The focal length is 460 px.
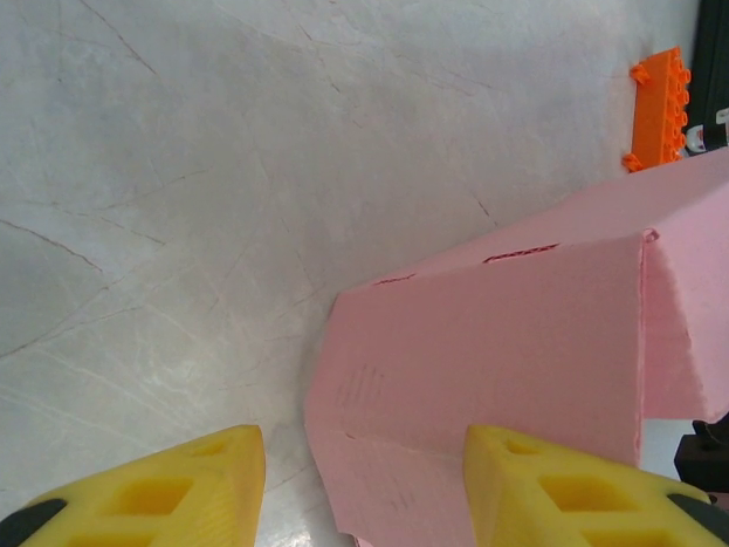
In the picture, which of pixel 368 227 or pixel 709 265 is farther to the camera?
pixel 368 227

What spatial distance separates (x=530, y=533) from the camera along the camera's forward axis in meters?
0.06

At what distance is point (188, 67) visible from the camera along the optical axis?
0.13m

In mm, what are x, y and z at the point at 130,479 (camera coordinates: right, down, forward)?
(-36, 31, 69)

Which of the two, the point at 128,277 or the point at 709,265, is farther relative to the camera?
the point at 128,277

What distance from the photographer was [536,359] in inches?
3.62

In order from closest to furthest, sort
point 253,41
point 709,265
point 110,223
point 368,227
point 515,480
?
point 515,480
point 709,265
point 110,223
point 253,41
point 368,227

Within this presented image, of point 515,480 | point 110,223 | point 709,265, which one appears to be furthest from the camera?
point 110,223

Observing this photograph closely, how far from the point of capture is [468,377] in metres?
0.10

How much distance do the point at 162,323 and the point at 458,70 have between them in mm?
161

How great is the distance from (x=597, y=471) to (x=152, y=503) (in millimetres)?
70

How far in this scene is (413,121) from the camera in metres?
0.18

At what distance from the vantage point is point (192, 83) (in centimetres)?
12.9

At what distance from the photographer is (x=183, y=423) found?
0.419 feet

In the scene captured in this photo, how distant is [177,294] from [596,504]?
0.11 m

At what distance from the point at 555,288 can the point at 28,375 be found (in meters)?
0.12

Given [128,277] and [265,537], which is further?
[265,537]

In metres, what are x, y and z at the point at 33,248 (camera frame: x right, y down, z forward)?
(-0.078, -0.006, 0.106)

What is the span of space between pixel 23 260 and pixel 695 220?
14.9cm

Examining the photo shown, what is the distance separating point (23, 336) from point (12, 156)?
42 mm

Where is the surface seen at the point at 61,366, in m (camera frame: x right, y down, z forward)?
(-0.074, 0.022, 0.110)

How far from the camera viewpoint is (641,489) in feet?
0.21

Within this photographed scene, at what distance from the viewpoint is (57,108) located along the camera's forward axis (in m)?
0.11
